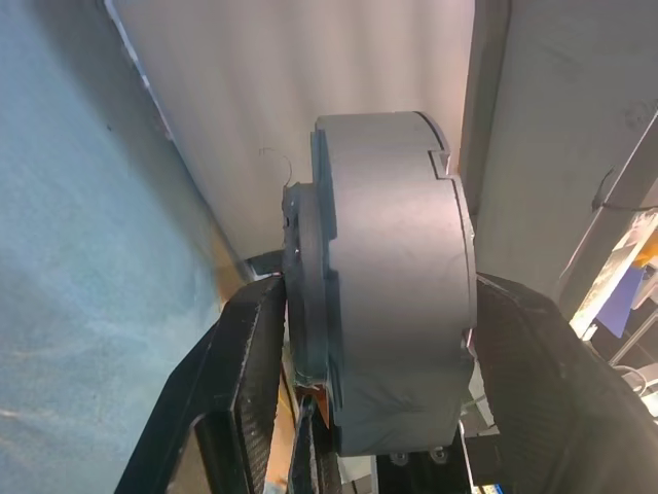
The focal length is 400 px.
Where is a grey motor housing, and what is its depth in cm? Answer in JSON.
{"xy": [380, 262], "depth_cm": 8.4}
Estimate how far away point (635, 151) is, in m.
0.305
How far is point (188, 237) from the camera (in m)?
0.541
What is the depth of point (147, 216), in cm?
39.6
